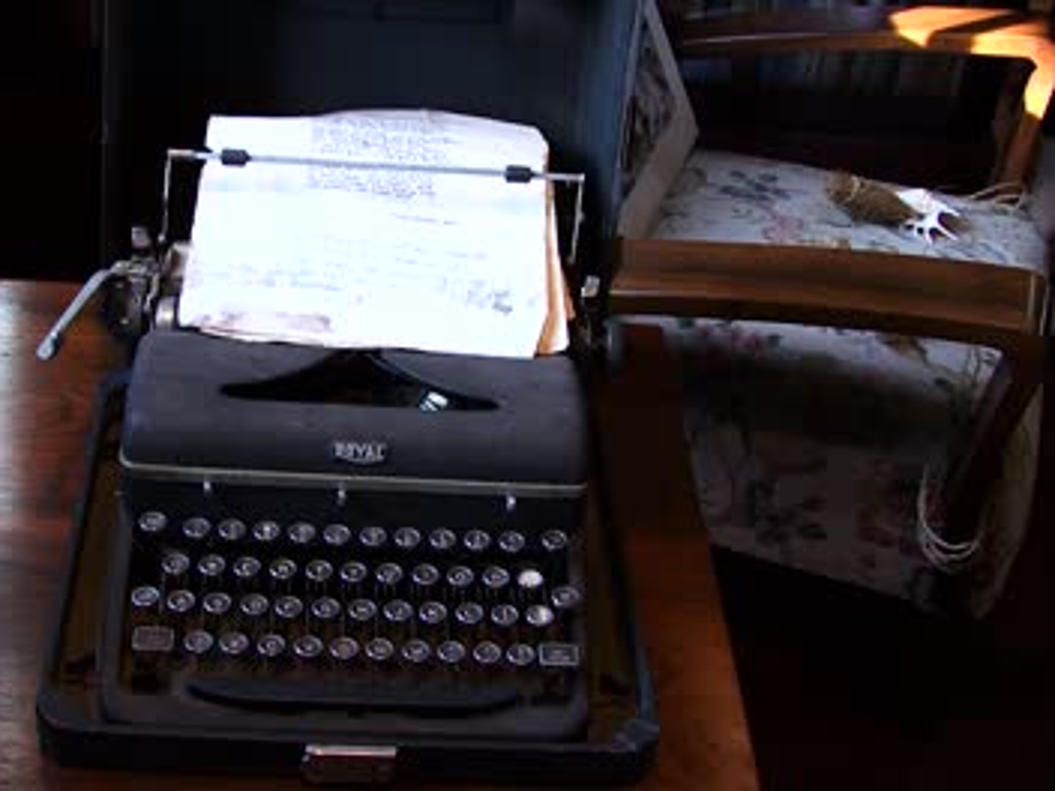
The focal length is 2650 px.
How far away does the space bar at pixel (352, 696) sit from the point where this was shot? 1.45 meters
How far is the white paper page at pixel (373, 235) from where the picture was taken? 1.58 meters
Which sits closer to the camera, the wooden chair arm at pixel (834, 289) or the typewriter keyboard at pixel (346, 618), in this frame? the typewriter keyboard
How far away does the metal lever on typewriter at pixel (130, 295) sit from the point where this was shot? 1.61 meters
